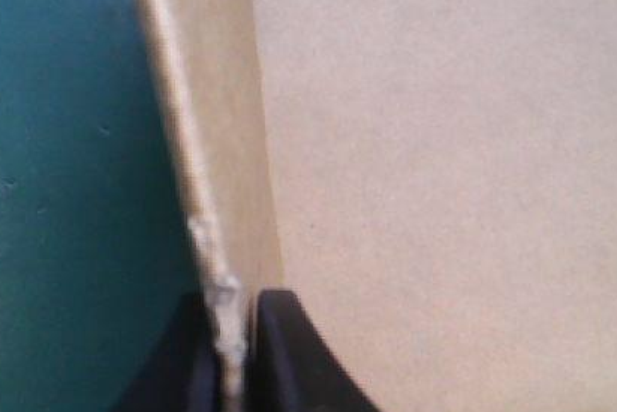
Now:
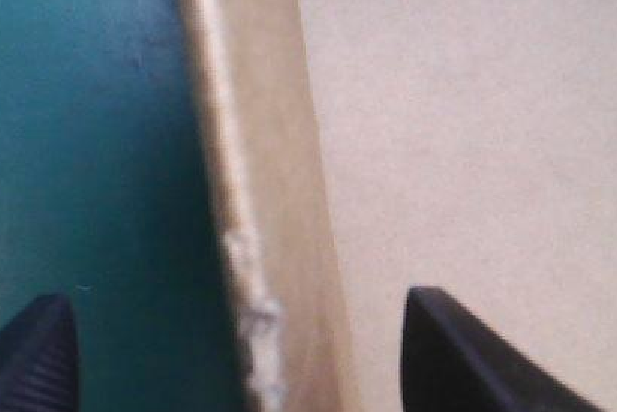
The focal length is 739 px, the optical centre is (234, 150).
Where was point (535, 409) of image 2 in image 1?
on the gripper
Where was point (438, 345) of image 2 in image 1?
on the gripper
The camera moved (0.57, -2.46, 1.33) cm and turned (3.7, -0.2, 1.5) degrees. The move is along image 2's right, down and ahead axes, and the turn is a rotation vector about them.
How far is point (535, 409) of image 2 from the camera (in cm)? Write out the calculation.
Match in image 1: it moves with the camera, so can't triangulate
Estimated depth: about 8.2 cm
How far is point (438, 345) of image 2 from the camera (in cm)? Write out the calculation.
Match in image 1: it moves with the camera, so can't triangulate
Estimated depth: about 10.1 cm
